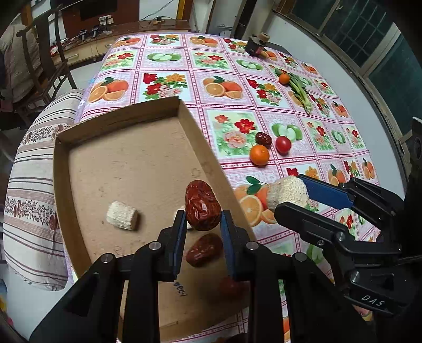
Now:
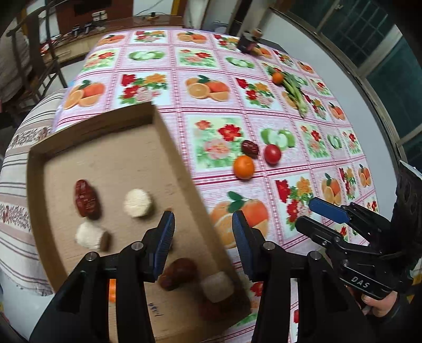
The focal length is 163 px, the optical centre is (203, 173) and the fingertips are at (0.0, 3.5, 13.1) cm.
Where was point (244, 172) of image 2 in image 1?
[260, 159]
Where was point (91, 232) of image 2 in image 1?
[122, 209]
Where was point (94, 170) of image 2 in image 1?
[122, 155]
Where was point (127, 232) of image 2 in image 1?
[157, 210]
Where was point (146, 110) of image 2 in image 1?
[171, 104]
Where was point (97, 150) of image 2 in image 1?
[124, 139]
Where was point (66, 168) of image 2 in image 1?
[93, 154]
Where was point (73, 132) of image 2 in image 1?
[100, 121]
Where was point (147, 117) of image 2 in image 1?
[172, 110]
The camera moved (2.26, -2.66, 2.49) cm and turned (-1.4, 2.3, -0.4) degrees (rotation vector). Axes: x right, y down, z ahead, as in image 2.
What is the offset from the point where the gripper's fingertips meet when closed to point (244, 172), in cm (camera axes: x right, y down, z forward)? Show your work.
Same point in image 1: (260, 159)
Lens distortion: too large to triangulate
Depth ≈ 22.1 cm
Right of the camera = (x - centre x) · depth / focal length = (244 - 203) · 22.1 / 163 = 5.6 cm
Down from the camera = (y - centre y) · depth / focal length = (172 - 173) · 22.1 / 163 = -0.1 cm
From the fingertips = (right, down, depth) - fingertips = (5.6, -0.1, 22.1) - (0.0, 3.5, 13.1) = (5.6, -3.6, 9.0) cm
Between the fingers? no
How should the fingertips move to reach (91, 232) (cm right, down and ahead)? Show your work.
Same point in image 1: (122, 209)
Lens distortion: too large to triangulate
Depth ≈ 13.4 cm
Right of the camera ≈ -11.8 cm
Down from the camera ≈ 6.2 cm
From the fingertips = (right, down, depth) - fingertips = (-11.8, 6.2, 13.4) - (0.0, 3.5, 13.1) = (-11.8, 2.7, 0.3) cm
Between the fingers? no
